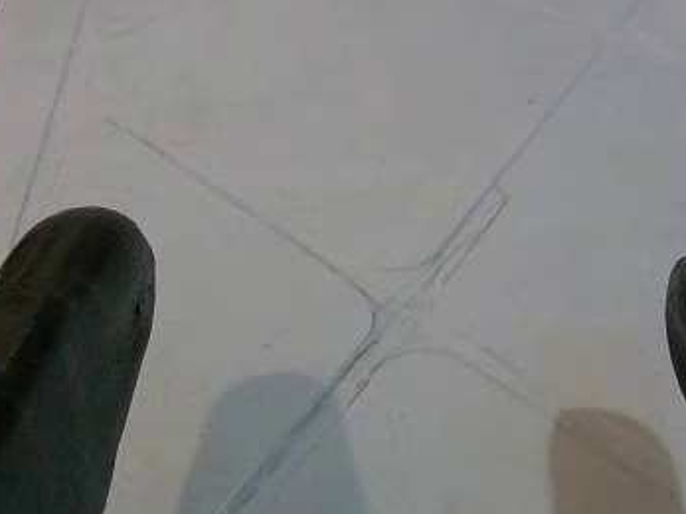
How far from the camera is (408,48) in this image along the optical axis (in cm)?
20.6

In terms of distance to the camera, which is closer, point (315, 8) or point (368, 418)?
point (368, 418)

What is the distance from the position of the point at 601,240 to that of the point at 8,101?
0.138 m

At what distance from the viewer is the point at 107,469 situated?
9.3 centimetres

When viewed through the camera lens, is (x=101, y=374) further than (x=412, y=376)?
No

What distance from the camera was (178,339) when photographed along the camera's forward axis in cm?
13.6

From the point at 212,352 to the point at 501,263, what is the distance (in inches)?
2.15

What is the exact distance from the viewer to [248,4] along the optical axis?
225 mm

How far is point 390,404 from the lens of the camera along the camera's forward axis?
0.414ft

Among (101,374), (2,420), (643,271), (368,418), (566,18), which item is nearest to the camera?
(2,420)

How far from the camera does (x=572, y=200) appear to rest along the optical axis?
16.2 cm

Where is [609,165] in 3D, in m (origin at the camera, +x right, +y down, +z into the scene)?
(0.057, -0.020, 0.170)

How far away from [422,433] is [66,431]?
2.41 inches

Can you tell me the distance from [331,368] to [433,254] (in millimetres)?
33

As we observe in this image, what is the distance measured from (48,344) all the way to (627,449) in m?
0.086

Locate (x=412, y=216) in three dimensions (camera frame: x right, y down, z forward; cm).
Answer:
(1.4, -0.8, 15.9)

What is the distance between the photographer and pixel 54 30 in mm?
215

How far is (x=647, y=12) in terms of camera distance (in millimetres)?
220

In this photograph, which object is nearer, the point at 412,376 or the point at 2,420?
the point at 2,420

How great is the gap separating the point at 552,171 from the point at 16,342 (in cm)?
12.5

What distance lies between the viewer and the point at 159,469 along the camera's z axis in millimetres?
118

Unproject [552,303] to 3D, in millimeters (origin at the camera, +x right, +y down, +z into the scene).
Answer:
(37, 8, 141)

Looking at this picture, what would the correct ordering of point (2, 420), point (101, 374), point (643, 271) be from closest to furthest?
point (2, 420) → point (101, 374) → point (643, 271)
